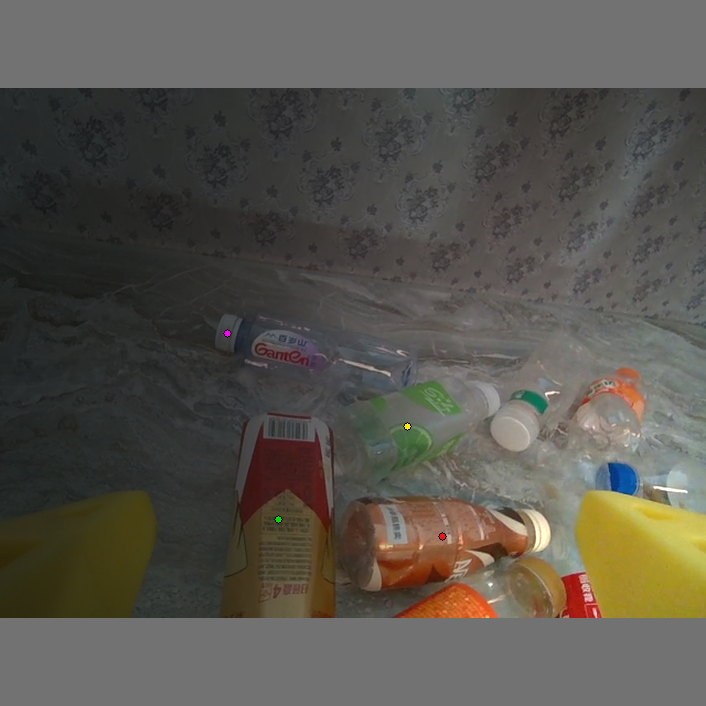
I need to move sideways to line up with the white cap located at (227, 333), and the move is 11.8 cm left.
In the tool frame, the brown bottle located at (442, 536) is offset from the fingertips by 5.2 cm right, 15.7 cm down and 13.5 cm forward.
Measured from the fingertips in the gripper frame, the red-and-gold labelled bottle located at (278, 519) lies 5.0 cm left, 12.6 cm down and 11.8 cm forward.
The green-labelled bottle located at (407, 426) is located 24.4 cm from the end effector's fingertips.
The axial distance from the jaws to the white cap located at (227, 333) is 27.6 cm.
